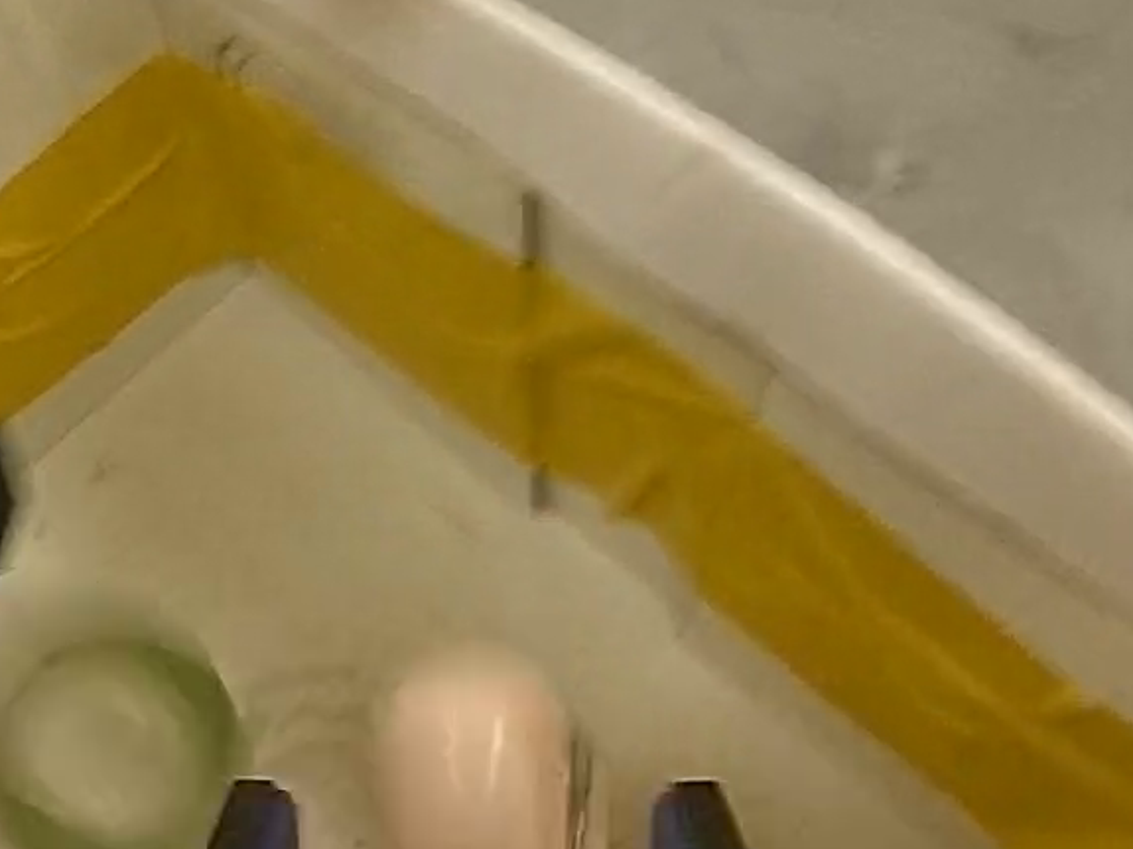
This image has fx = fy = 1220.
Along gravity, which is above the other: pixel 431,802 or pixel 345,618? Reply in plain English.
It's pixel 431,802.
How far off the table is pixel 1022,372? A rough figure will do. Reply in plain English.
Its height is 12 centimetres.
